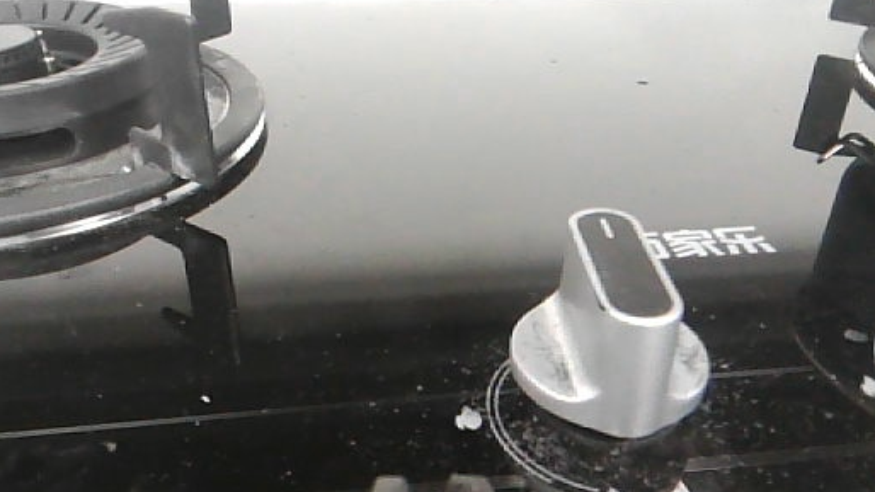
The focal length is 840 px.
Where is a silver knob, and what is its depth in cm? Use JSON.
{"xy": [606, 358], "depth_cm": 16.0}
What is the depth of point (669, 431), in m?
0.180
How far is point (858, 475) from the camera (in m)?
0.172
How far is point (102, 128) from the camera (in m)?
0.275
